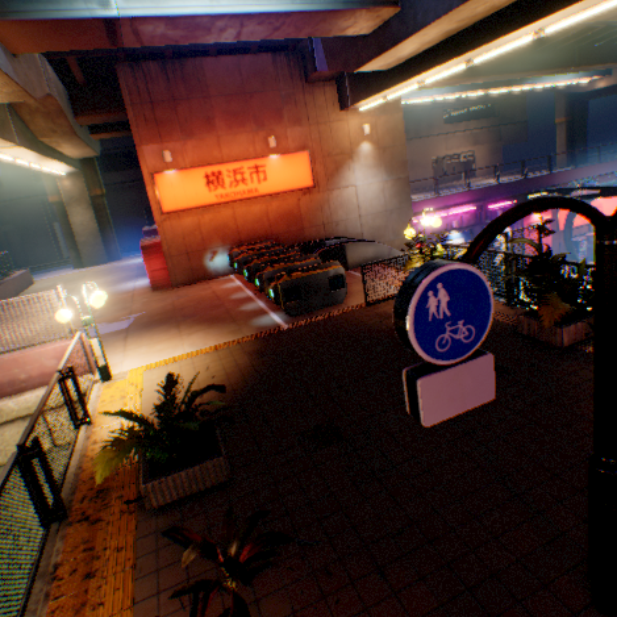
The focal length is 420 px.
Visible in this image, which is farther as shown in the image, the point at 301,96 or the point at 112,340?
the point at 301,96

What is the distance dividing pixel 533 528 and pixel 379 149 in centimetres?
1844

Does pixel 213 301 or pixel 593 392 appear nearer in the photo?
pixel 593 392

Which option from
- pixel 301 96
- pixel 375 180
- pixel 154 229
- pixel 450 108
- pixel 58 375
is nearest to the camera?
pixel 58 375

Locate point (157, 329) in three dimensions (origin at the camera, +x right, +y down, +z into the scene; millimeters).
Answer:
(-4535, 586, 12873)

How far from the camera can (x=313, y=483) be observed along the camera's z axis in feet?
18.1

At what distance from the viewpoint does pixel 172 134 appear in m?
16.7

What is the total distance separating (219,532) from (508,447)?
12.1ft

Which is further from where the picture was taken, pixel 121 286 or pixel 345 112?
pixel 121 286

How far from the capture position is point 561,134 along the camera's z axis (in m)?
41.3

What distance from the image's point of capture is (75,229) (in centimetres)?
2805

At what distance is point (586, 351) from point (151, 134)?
16230 millimetres

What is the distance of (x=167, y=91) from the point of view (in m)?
16.2

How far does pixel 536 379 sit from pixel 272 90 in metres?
15.9

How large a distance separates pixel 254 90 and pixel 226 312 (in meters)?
10.1

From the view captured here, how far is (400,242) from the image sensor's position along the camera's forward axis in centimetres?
2144

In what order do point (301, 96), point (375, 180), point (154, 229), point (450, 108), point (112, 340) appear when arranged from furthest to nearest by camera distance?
point (450, 108) → point (154, 229) → point (375, 180) → point (301, 96) → point (112, 340)

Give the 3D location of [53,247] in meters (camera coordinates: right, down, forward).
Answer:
(-22.56, -5.49, 37.72)

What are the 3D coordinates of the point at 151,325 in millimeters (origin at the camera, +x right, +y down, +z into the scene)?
(-4872, 485, 13363)

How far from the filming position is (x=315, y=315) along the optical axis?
11.7 meters

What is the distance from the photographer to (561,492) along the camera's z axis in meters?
4.66

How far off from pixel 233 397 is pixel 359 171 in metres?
14.8

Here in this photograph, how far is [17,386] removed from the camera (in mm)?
9787
